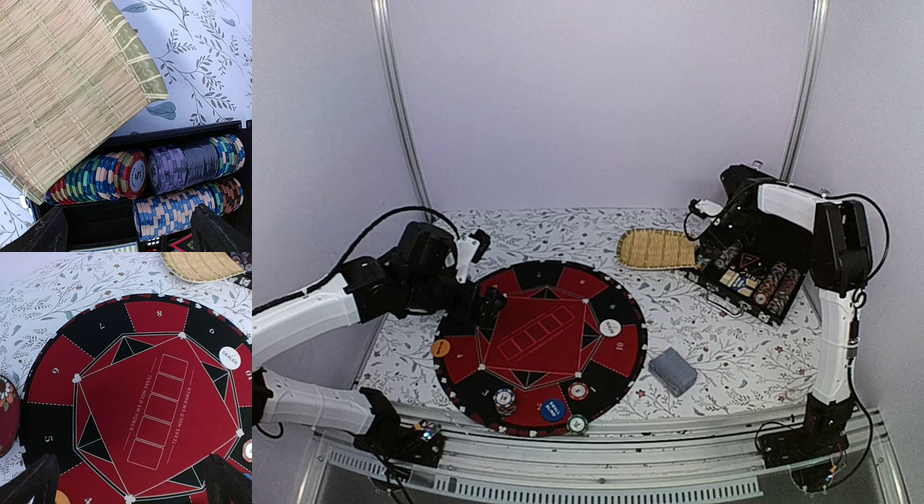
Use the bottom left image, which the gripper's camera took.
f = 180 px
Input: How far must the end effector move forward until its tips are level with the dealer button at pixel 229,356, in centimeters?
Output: 22.5 cm
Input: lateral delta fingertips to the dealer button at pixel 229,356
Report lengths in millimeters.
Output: right 184 mm
